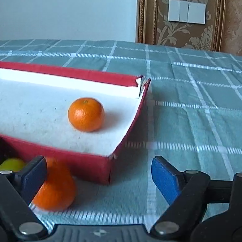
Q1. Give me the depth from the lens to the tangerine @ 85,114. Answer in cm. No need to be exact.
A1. 26 cm

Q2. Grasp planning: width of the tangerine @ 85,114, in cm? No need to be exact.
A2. 4 cm

